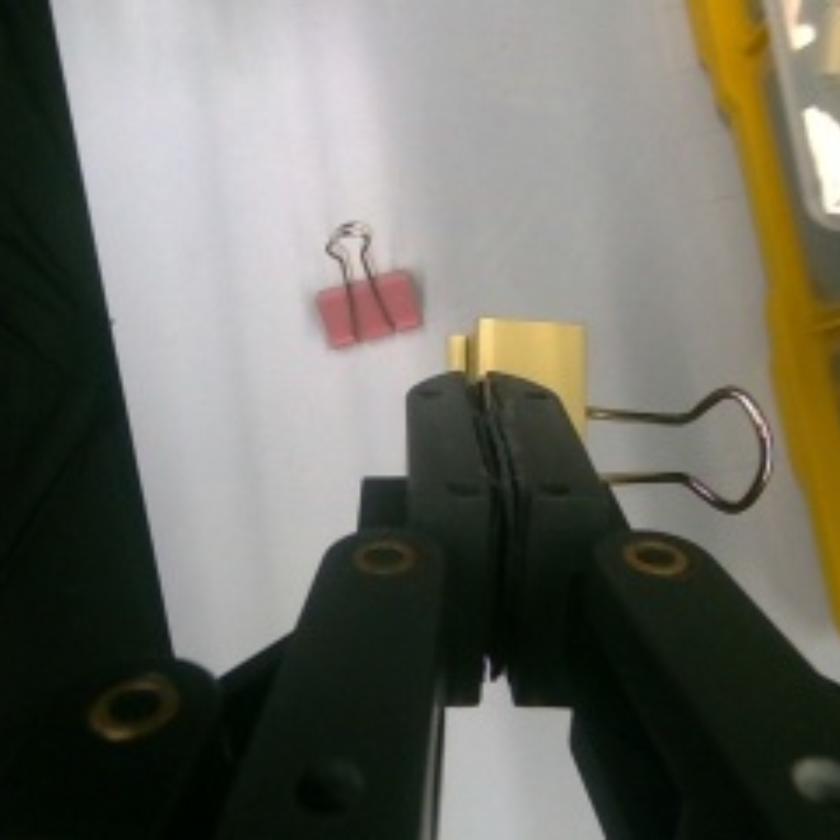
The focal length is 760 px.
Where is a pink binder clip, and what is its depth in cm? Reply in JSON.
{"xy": [369, 306], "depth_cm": 33.3}
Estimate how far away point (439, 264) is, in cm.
34.7
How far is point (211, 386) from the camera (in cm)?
35.2
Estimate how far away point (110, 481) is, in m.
0.437
